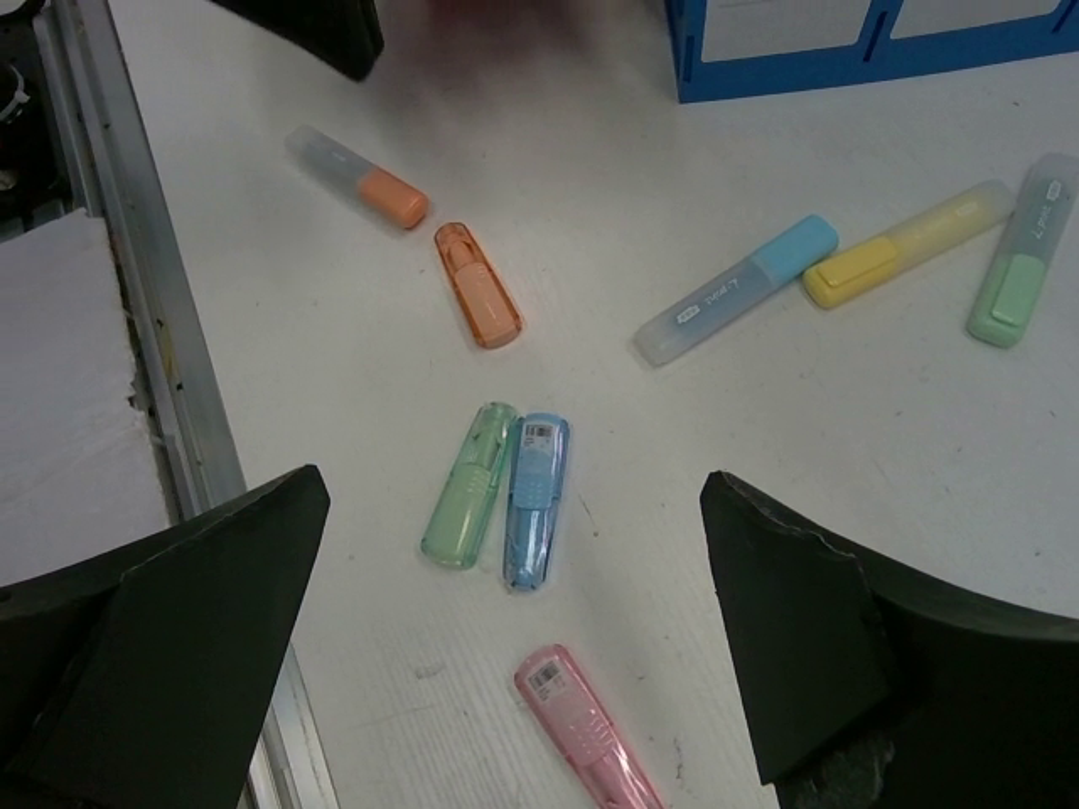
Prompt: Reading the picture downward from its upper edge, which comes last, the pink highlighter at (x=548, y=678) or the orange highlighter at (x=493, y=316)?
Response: the pink highlighter

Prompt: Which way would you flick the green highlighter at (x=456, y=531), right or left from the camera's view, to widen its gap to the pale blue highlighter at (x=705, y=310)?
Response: left

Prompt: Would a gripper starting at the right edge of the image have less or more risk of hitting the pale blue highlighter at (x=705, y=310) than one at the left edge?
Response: more

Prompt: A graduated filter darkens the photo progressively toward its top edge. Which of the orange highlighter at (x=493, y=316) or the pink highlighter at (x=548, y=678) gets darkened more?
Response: the orange highlighter

